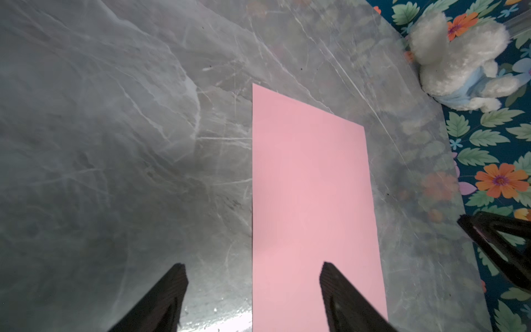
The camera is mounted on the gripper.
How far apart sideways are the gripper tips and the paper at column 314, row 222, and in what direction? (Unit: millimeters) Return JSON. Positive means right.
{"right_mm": 65}
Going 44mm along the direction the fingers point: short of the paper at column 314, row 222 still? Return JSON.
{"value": true}
